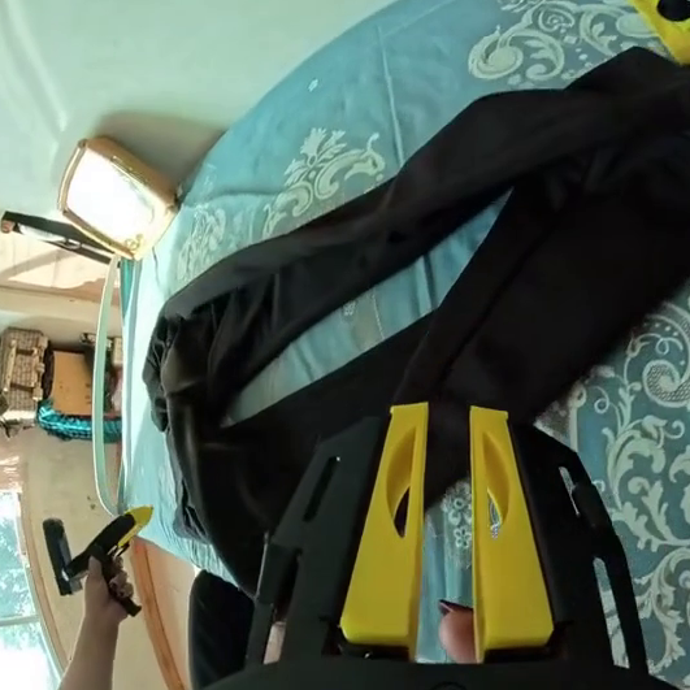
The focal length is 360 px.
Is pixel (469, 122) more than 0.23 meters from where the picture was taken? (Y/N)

Y

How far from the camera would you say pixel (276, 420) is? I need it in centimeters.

47.0

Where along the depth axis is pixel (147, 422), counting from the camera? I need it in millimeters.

899

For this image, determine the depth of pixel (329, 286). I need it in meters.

0.428

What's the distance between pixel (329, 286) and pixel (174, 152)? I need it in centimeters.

81.5

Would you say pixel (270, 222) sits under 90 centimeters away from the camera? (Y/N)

Y

